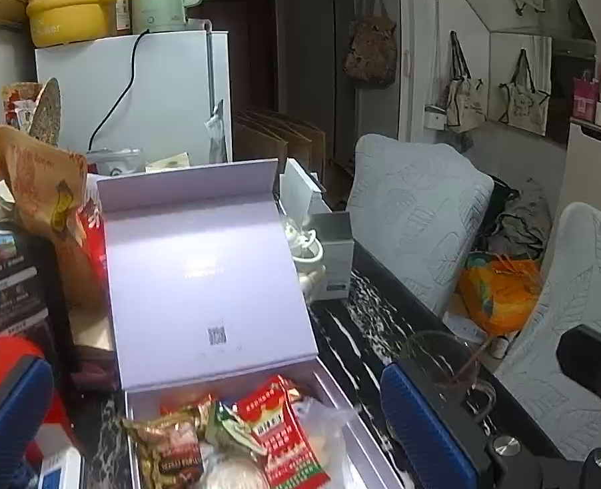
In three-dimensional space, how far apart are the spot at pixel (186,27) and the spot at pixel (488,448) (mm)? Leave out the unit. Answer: 1129
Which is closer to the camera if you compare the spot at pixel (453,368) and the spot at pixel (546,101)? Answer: spot at pixel (453,368)
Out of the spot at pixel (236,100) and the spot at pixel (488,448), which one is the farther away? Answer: spot at pixel (236,100)
